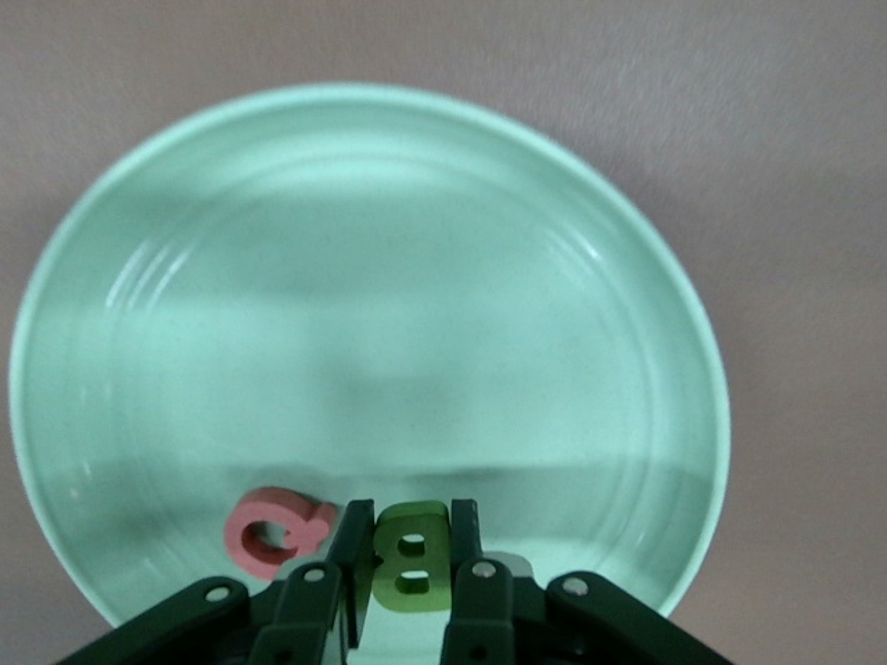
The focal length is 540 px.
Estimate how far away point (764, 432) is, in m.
0.165
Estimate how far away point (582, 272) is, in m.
0.147
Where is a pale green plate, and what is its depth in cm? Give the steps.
Location: (361, 277)
Edge pixels: (12, 357), (717, 347)
Apparent size = sqrt((717 - 12)**2 + (357 - 347)**2) = 705 px
Physical size ~ 18.4 cm
Distance = focal length * physical size / apparent size = 540 * 18.4 / 705 = 14.1 cm
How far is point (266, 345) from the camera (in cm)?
16.3
